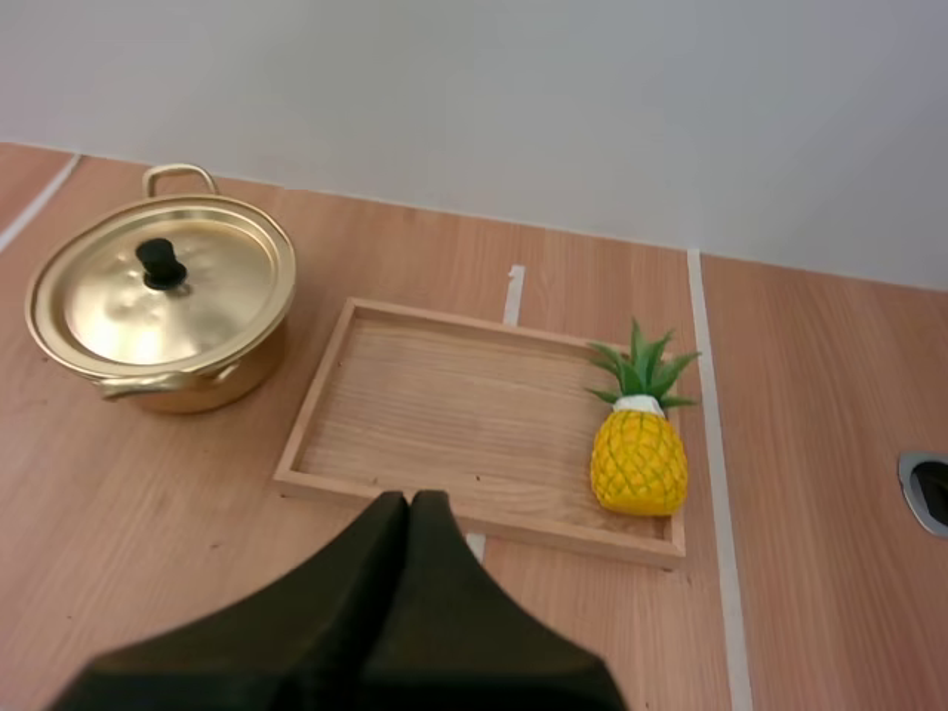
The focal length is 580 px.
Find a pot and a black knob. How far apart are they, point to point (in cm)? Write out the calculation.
Pot: at (163, 304), depth ≈ 37.4 cm
Black knob: at (166, 273), depth ≈ 37.6 cm
Offset in the image plane ≈ 2.1 cm
Depth offset = 37.6 − 37.4 = 0.2 cm
Total distance = √(offset in the image plane² + depth offset²) = √(2.1² + 0.2²) = 2.1 cm
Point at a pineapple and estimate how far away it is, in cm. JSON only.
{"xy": [637, 467], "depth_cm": 34.3}
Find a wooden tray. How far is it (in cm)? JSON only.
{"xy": [468, 408], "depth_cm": 42.3}
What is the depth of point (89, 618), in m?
0.330
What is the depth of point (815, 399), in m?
0.460
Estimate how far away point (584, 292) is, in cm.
51.3
